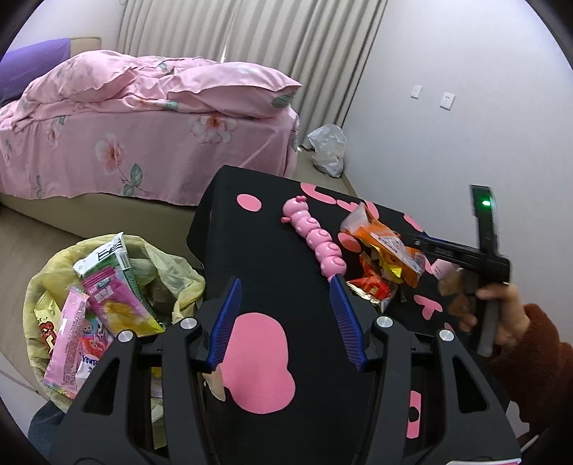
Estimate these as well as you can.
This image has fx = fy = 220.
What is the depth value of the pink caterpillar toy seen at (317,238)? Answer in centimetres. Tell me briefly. Along the camera's viewing axis, the pink caterpillar toy seen at (317,238) is 27.9 cm out.
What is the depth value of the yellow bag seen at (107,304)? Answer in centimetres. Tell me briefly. Along the camera's viewing axis, the yellow bag seen at (107,304) is 16.2 cm out.
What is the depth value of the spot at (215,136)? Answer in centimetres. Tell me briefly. Along the camera's viewing axis, the spot at (215,136) is 45.8 cm out.
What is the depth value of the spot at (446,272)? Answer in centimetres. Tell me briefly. Along the camera's viewing axis, the spot at (446,272) is 33.8 cm out.
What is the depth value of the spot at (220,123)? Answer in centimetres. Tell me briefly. Along the camera's viewing axis, the spot at (220,123) is 44.2 cm out.
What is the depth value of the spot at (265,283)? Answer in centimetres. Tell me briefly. Along the camera's viewing axis, the spot at (265,283) is 22.0 cm out.
